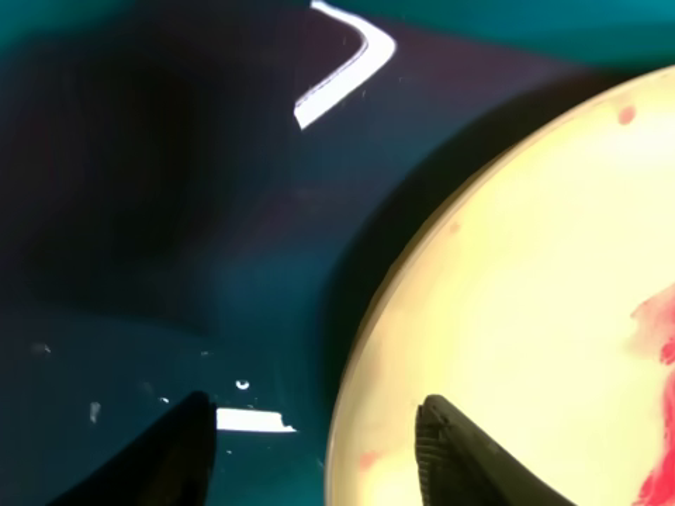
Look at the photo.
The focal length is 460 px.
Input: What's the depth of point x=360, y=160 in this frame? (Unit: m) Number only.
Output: 0.106
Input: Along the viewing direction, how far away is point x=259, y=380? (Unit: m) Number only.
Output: 0.116
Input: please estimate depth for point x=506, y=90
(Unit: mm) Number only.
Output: 108
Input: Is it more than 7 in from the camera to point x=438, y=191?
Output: No.
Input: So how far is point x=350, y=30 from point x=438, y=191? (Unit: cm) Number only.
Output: 4.2
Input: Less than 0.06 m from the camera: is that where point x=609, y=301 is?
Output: No.
